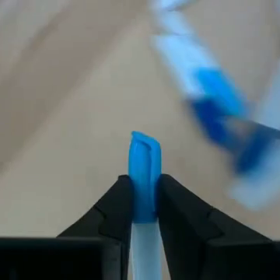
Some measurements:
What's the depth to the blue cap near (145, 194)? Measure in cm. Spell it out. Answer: Ten centimetres.
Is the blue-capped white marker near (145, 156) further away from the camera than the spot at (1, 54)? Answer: No.
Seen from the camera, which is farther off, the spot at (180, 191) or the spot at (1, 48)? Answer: The spot at (1, 48).
